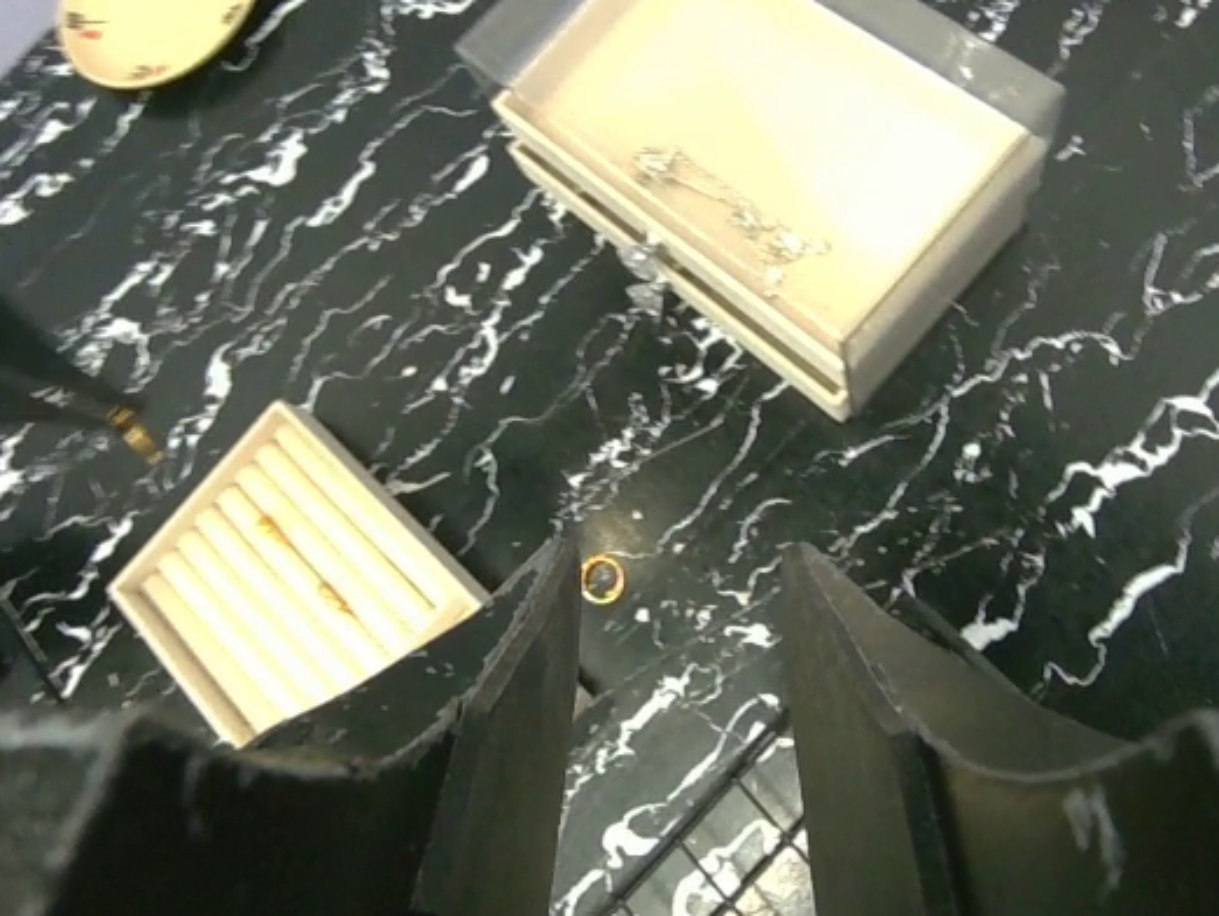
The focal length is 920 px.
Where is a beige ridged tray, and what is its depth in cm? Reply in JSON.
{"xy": [288, 583], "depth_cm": 46.8}
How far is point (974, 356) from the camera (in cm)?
43.8
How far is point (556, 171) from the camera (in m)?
0.474
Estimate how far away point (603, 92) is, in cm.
46.9
